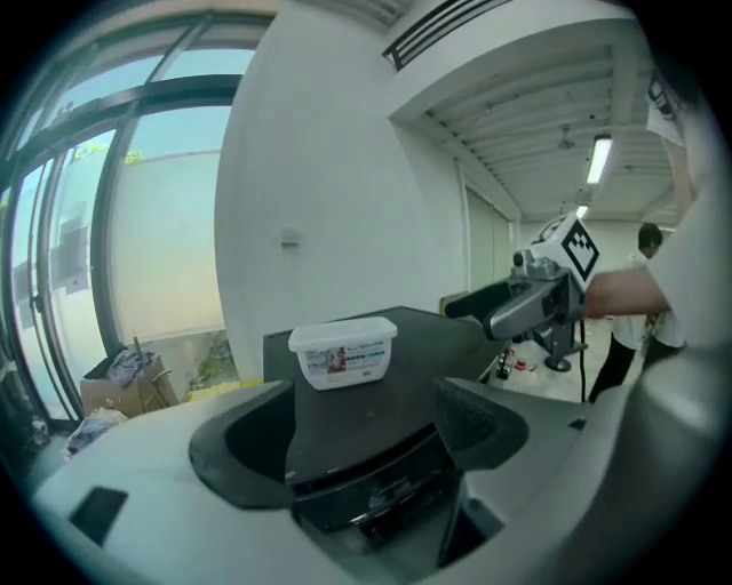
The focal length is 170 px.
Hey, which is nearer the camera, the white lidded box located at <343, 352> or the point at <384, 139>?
white lidded box located at <343, 352>

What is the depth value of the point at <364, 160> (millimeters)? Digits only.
1003

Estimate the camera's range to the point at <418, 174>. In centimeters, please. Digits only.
129.5

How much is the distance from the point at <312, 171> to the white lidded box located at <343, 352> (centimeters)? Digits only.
102.8

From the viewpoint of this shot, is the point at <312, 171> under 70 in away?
yes

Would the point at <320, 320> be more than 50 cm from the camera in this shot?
yes

